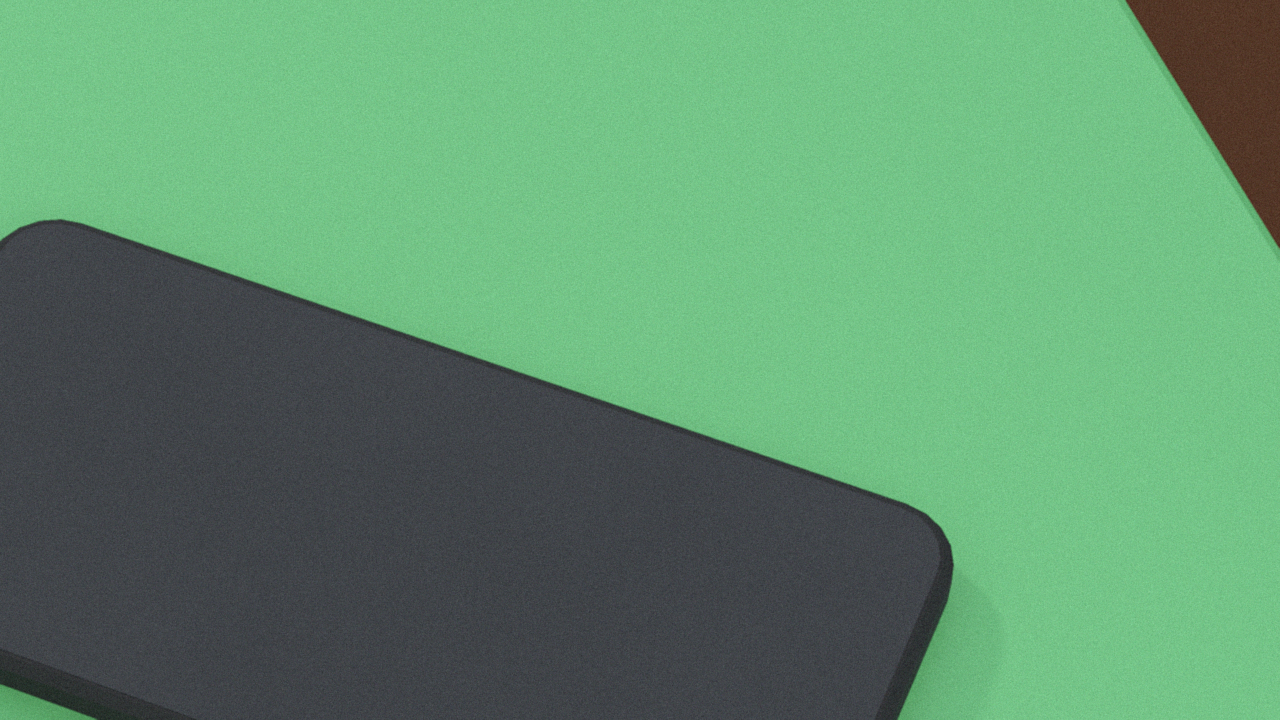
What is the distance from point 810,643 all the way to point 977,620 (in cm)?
2.7

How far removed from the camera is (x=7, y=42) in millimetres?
735

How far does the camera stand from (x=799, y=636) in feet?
2.194

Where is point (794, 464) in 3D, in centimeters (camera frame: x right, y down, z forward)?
(2.2, 1.5, 69.4)

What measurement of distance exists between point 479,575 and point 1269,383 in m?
0.121

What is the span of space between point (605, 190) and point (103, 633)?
0.108m

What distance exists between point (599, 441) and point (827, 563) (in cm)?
3.8

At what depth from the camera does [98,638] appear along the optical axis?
668 millimetres

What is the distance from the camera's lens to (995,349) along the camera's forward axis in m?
0.705

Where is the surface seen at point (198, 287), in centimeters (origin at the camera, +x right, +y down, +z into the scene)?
(-6.4, -1.1, 70.0)

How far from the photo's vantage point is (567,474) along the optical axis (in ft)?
2.241

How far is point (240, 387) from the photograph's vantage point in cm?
69.1

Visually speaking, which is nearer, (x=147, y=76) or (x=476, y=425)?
(x=476, y=425)

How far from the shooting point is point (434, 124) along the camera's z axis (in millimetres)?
727

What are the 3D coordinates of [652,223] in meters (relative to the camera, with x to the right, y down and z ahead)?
(0.002, -0.020, 0.717)

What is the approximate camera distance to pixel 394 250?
0.714 m

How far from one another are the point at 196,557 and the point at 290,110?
85mm

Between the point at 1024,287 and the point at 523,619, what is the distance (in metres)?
0.096

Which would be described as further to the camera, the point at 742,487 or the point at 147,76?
the point at 147,76

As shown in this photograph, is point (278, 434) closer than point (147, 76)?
Yes

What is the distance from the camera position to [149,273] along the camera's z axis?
0.702m
